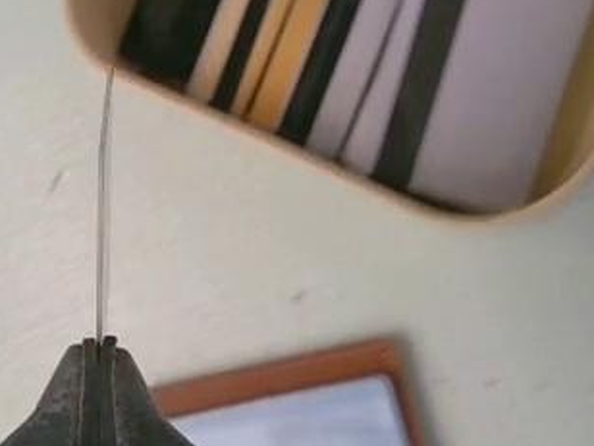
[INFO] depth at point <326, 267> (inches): 12.4
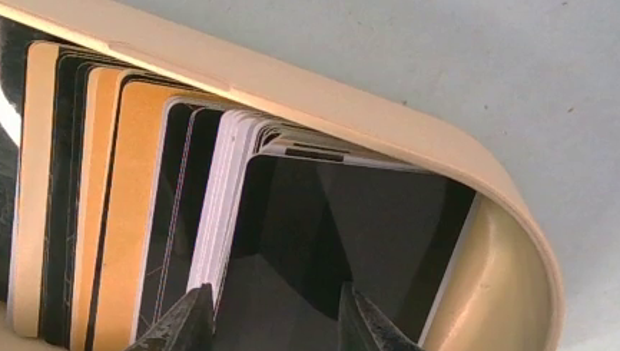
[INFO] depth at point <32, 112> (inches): 5.8
